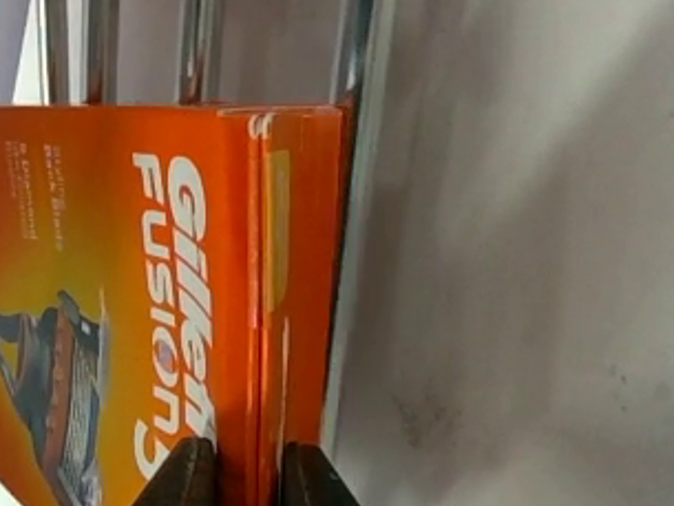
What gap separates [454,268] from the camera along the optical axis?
0.170 meters

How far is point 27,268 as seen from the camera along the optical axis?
19.8cm

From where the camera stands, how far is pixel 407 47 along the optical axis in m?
0.176

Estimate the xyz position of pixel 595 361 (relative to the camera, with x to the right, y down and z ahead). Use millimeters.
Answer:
(42, 18, 144)

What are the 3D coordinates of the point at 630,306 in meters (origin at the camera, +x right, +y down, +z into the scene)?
(0.045, 0.008, 0.138)

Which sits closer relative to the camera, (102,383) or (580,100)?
(580,100)

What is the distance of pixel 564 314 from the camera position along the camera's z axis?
149 millimetres

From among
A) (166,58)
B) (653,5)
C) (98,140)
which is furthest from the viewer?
(166,58)

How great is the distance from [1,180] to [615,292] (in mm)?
139

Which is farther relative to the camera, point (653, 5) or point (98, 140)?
point (98, 140)

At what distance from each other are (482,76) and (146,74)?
136 mm

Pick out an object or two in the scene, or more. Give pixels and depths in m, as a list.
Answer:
- orange pack [104,301]: 0.170 m

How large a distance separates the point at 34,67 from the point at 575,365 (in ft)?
0.928

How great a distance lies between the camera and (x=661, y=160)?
0.133 m

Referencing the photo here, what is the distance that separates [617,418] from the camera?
14.1 cm

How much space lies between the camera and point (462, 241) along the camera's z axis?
0.167 meters

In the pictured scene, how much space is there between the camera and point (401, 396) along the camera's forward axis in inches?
7.24
